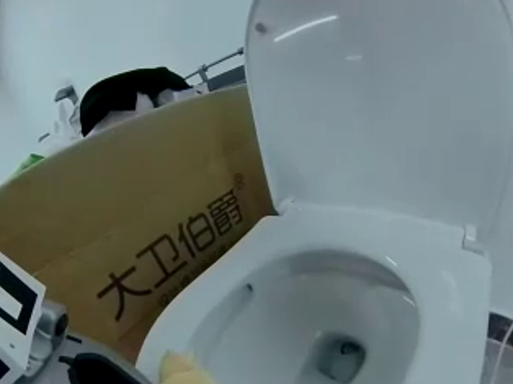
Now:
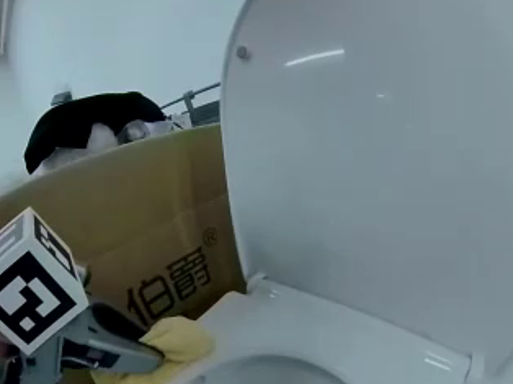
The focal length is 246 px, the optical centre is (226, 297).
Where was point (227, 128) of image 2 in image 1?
[252, 87]
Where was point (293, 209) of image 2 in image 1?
[310, 140]
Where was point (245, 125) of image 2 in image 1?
[267, 81]
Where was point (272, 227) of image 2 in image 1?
[294, 158]
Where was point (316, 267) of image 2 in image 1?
[333, 182]
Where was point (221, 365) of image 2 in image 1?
[268, 264]
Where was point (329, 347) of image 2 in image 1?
[352, 237]
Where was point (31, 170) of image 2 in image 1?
[86, 132]
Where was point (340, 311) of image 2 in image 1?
[356, 214]
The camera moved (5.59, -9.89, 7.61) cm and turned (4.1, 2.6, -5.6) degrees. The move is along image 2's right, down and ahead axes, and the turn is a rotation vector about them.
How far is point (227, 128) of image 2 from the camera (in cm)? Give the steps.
Match in image 1: (252, 87)
Lens distortion: too large to triangulate
Depth ≈ 26.4 cm
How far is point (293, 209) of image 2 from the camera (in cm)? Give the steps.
Match in image 1: (310, 140)
Lens distortion: too large to triangulate
Depth ≈ 26.6 cm
